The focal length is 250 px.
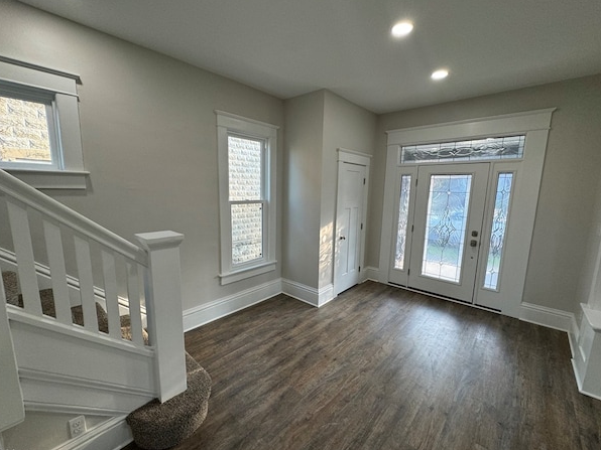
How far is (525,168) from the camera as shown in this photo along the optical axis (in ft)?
10.1

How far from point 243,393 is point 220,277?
137cm

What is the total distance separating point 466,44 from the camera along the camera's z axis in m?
2.16

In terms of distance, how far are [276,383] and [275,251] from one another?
6.13ft

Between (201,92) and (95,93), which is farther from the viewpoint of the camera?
(201,92)

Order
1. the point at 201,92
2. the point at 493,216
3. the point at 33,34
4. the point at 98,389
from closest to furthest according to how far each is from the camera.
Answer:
the point at 98,389 → the point at 33,34 → the point at 201,92 → the point at 493,216

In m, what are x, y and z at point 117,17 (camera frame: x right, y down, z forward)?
(-1.37, -1.56, 1.86)

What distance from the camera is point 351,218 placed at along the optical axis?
12.7 ft

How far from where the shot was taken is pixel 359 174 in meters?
3.92

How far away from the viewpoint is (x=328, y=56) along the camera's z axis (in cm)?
237

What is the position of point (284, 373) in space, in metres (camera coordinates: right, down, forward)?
(-0.14, 1.29, 2.15)

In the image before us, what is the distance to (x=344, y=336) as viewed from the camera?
8.92 feet

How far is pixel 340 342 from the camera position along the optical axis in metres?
2.61

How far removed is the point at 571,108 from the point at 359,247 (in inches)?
113

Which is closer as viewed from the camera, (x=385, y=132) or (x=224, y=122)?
(x=224, y=122)

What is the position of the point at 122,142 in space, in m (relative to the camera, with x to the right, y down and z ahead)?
(-1.57, -0.73, 2.17)

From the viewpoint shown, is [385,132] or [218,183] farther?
[385,132]

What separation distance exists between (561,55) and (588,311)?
2.25m

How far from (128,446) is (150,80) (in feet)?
9.37

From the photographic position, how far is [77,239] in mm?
1285

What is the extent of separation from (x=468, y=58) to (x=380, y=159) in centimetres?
187

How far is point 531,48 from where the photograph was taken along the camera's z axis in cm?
220

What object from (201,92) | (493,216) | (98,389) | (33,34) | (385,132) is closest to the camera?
(98,389)
